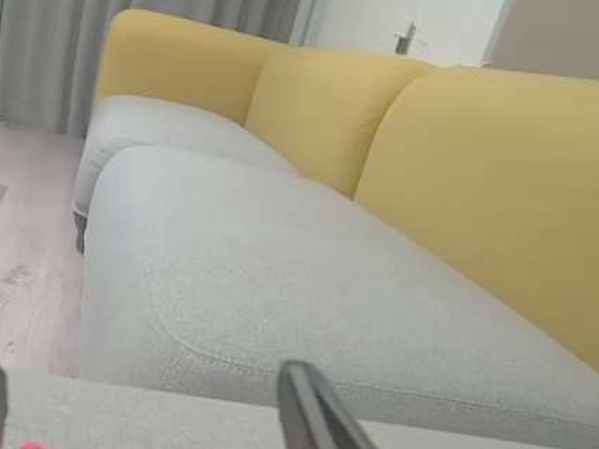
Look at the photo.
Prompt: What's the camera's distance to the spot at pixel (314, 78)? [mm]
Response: About 2203 mm

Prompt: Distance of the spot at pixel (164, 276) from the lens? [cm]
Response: About 72.8 cm

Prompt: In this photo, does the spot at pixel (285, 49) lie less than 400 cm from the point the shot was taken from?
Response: Yes

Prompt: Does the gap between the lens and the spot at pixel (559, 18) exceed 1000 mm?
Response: Yes

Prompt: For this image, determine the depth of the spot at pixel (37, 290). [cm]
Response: About 143.1 cm

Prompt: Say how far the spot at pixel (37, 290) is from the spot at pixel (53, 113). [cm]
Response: About 229.1 cm

